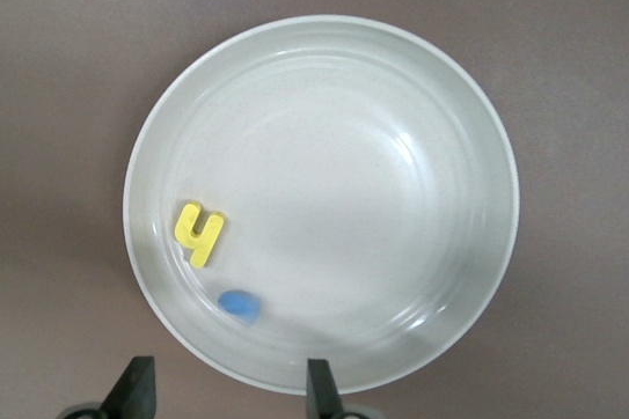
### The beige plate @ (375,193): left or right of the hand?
right

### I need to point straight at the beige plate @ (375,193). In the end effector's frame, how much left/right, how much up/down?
right by 73 mm, up by 64 mm

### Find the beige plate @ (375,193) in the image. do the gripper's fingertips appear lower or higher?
lower

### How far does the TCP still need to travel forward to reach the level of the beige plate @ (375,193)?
approximately 86 mm

